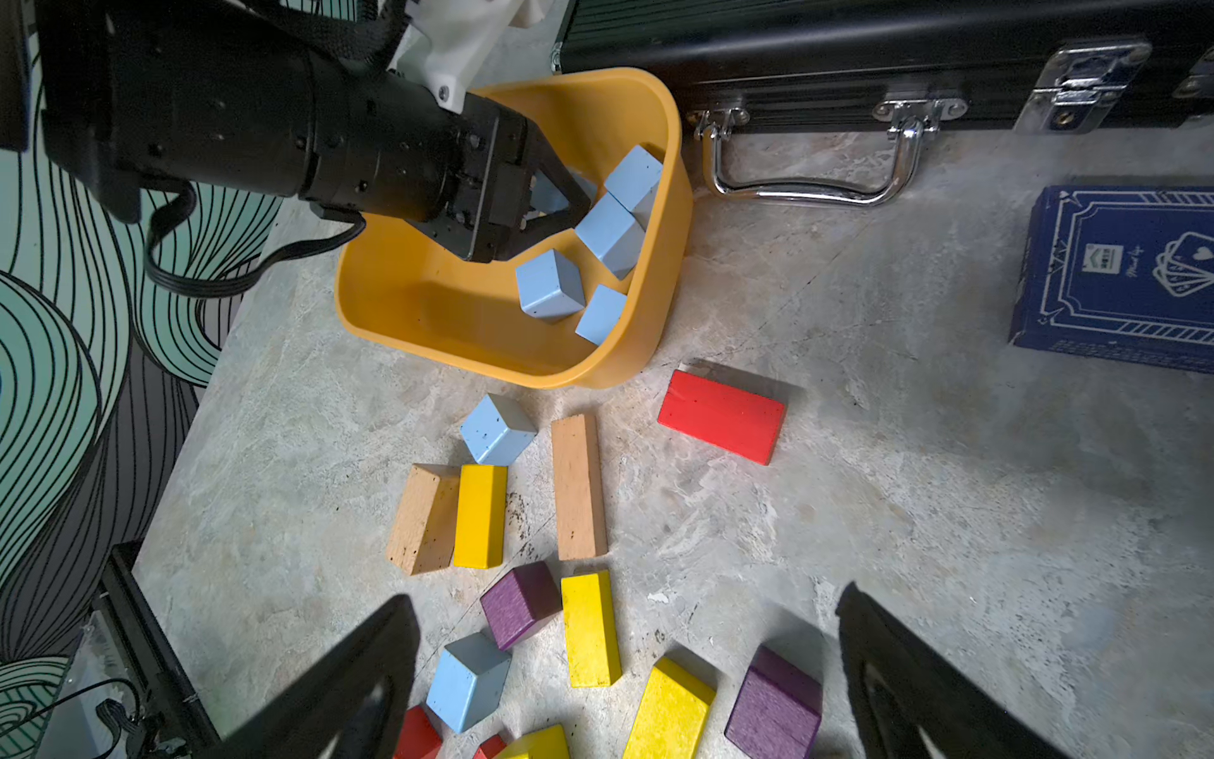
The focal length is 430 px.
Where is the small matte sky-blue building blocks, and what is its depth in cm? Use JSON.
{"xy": [611, 234], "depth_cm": 24.6}
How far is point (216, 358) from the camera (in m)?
0.54
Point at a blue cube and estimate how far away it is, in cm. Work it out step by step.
Pixel: (497, 429)
Opposite edges: (473, 457), (519, 406)
Span in the image = √((519 - 473)² + (457 - 406)²) = 69 px
Physical span ≈ 4.0 cm
Distance = focal length · physical span / span in the image = 430 · 4.0 / 69 = 24.9 cm
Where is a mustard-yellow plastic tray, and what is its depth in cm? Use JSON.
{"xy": [676, 197], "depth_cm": 21.1}
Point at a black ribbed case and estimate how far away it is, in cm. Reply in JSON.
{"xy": [854, 38], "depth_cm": 18.2}
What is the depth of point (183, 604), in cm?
40.6
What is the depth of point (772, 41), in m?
0.20
